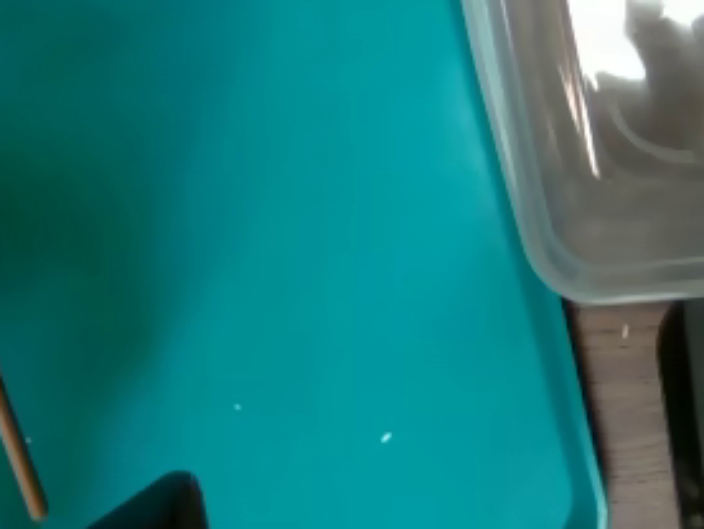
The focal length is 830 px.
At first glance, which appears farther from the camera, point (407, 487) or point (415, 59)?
point (407, 487)

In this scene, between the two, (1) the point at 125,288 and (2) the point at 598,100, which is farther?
(1) the point at 125,288

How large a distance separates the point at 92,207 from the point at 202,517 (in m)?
0.30

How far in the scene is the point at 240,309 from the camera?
372 mm

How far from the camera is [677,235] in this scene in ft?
0.79

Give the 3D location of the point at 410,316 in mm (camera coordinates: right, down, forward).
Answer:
(26, 21, 345)

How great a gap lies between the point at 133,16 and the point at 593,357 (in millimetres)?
234

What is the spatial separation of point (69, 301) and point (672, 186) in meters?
0.27

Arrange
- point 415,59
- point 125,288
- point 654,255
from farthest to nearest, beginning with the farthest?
point 125,288, point 415,59, point 654,255

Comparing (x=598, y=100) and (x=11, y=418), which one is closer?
(x=598, y=100)

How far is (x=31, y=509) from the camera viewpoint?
437mm

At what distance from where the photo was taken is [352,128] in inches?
12.99

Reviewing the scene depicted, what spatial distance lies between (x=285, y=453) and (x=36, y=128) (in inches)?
7.15

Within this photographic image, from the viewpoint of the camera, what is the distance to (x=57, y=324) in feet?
1.34

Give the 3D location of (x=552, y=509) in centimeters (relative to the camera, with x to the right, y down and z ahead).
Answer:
(8.6, 10.4, 34.7)

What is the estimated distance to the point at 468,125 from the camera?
1.025 ft

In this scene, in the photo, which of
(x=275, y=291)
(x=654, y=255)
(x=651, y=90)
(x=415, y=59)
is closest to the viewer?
(x=654, y=255)

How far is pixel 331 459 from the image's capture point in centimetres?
37.8

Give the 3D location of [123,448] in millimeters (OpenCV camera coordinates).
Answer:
(-106, 87, 416)

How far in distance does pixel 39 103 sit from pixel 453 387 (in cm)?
21.8

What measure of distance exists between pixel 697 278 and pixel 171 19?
23.8 cm

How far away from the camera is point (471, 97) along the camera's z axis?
30.9 centimetres

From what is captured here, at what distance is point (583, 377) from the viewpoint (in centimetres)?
32.6
